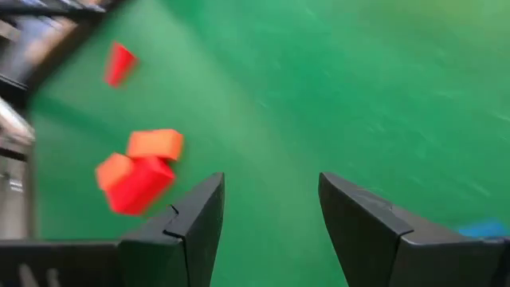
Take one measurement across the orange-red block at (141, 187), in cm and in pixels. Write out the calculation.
Physical span ≈ 3.6 cm
Edge pixels: (129, 175), (153, 200)
Span in the image = sqrt((153 - 129)^2 + (200 - 175)^2) = 35 px
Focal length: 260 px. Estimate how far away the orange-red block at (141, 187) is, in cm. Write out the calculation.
Distance from the camera = focal length * physical span / span in the image = 260 * 3.6 / 35 = 26.7 cm
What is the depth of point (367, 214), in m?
0.069
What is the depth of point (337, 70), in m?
0.236
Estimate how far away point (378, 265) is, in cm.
6.6
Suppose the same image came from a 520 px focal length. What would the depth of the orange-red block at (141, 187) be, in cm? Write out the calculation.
Distance from the camera = focal length * physical span / span in the image = 520 * 3.6 / 35 = 53.5 cm
